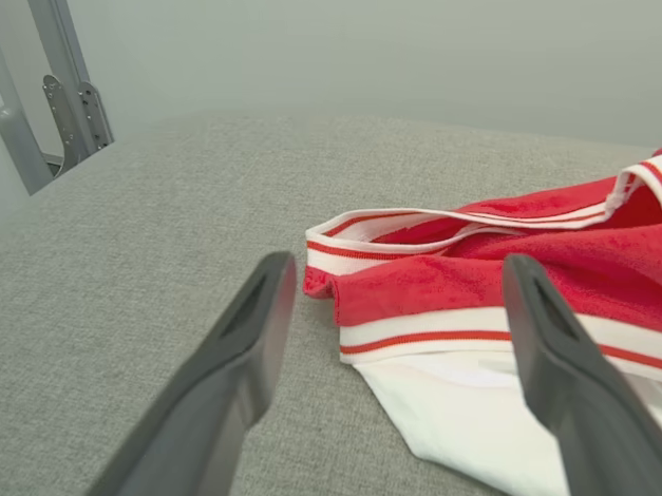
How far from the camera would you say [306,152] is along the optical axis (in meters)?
0.374

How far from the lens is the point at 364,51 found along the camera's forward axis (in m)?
0.698

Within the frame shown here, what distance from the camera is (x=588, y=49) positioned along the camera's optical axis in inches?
23.73

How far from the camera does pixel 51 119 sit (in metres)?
0.893

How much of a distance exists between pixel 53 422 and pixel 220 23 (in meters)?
0.662

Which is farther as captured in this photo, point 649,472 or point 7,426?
point 7,426

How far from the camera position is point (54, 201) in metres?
0.348

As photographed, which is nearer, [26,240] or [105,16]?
[26,240]

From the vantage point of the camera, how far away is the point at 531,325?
0.282 feet

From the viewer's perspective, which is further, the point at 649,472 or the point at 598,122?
the point at 598,122

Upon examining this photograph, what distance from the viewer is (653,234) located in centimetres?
17.2

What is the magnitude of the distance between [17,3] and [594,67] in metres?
0.802

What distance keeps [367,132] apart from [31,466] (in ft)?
0.997

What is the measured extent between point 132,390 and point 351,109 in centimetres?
60.5

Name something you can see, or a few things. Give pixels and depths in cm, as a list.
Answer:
- striped garment (653, 301): 18.0 cm

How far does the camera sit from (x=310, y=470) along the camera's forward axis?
184 millimetres

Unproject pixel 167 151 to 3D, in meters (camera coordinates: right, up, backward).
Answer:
(-0.122, 0.073, -0.398)

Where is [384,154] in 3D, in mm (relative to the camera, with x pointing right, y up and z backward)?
(39, 67, -366)
